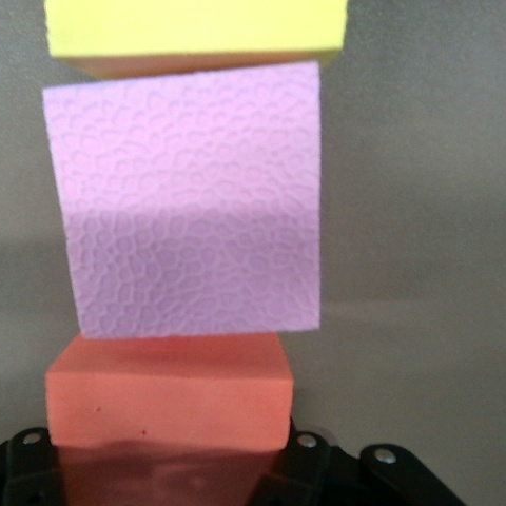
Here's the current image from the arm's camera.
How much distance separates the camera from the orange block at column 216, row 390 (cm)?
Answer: 10.4 centimetres
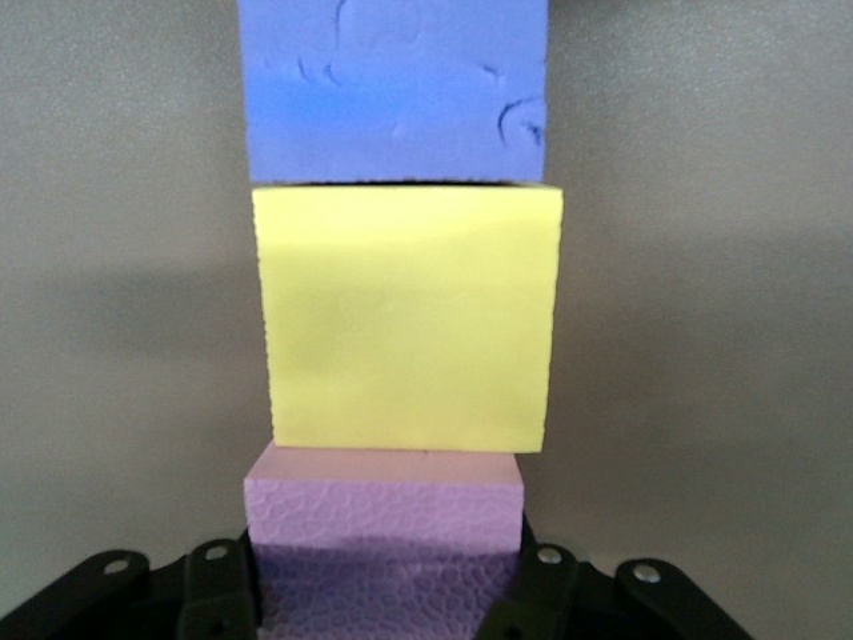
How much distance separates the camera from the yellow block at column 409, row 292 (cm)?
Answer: 10.6 centimetres
